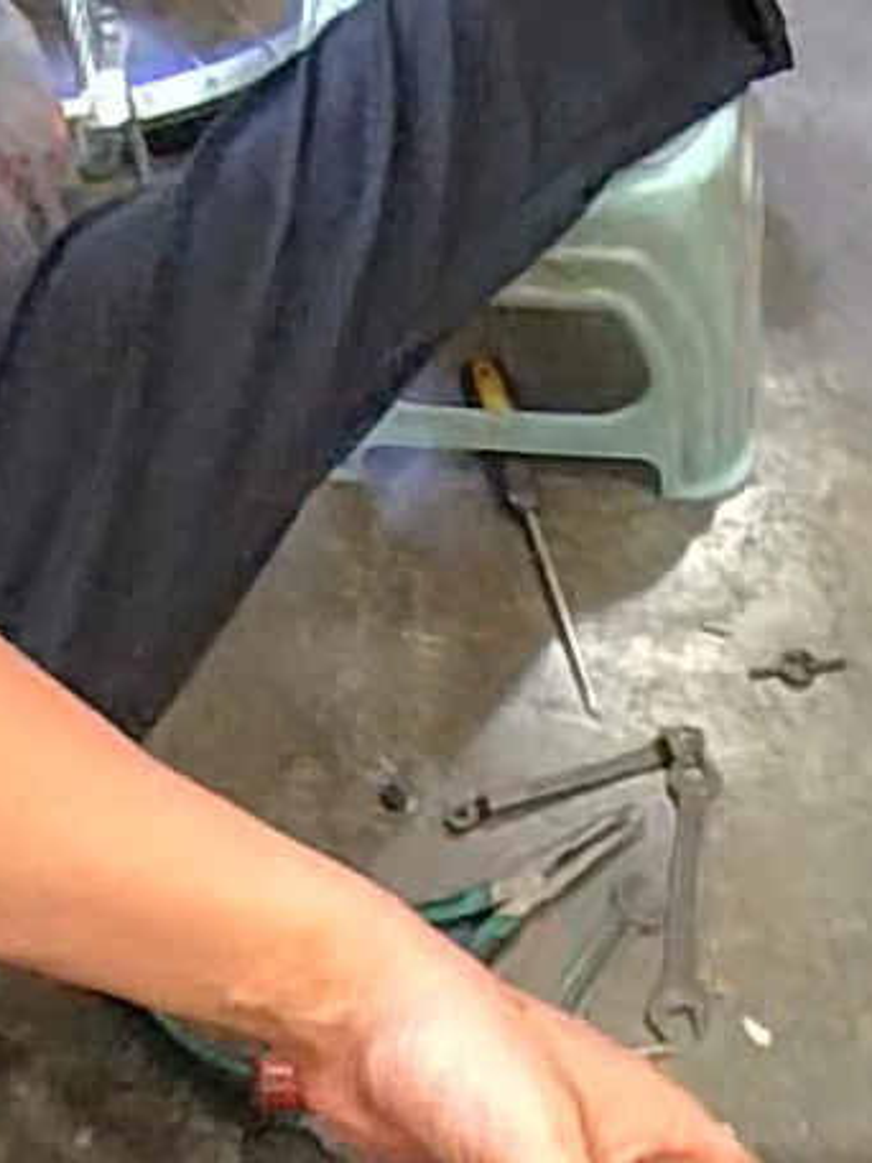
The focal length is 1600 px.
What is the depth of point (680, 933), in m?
0.82
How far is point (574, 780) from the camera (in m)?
0.85
